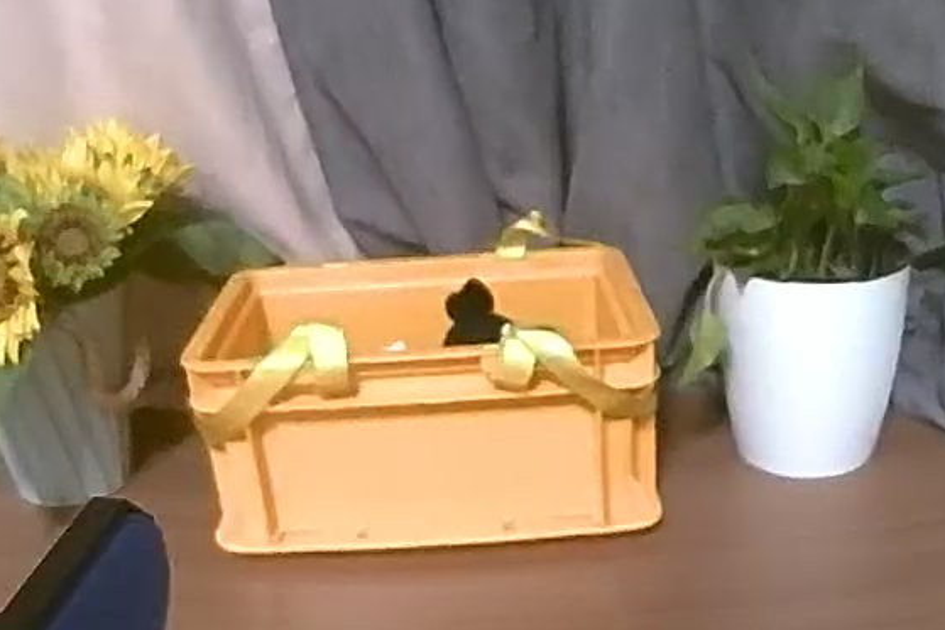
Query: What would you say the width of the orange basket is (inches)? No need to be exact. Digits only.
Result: 11
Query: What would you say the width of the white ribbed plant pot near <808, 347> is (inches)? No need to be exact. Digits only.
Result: 5
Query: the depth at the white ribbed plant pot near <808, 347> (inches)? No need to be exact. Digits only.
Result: 26
